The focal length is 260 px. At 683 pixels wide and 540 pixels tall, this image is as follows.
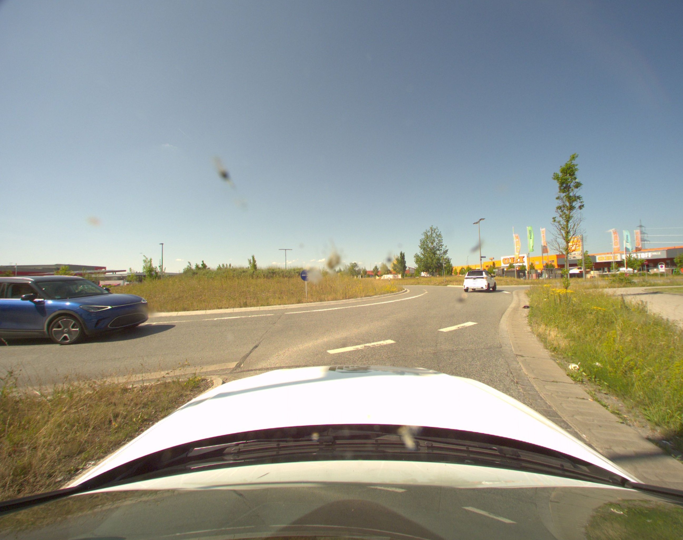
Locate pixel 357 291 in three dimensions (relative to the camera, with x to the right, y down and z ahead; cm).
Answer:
(67, 132, 1490)

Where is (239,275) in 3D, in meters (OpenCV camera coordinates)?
(-7.38, 0.46, 17.66)

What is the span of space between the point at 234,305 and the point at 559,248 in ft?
48.2

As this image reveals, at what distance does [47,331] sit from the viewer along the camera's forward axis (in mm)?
5868

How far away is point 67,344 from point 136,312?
165 cm

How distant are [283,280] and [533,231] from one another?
46.2 metres

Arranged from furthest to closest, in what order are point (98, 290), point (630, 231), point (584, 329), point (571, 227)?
point (630, 231), point (571, 227), point (98, 290), point (584, 329)

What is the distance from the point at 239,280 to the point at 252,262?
481 centimetres

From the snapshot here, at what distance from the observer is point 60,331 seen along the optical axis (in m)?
5.92

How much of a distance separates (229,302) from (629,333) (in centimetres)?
1239

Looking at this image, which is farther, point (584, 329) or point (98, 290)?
point (98, 290)

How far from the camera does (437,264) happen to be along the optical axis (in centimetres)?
4985

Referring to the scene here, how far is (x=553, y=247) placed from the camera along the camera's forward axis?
1197 cm

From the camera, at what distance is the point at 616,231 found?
50.5 meters

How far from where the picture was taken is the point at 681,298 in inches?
397

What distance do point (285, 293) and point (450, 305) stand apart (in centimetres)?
833

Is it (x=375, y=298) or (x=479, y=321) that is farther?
(x=375, y=298)

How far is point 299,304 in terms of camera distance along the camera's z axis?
11.3 metres

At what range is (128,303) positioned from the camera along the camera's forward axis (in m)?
7.21

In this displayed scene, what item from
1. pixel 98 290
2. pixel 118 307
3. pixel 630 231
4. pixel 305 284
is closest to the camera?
pixel 118 307

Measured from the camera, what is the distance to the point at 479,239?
27592 mm

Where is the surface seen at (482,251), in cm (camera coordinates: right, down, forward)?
(1464, -179, 2758)
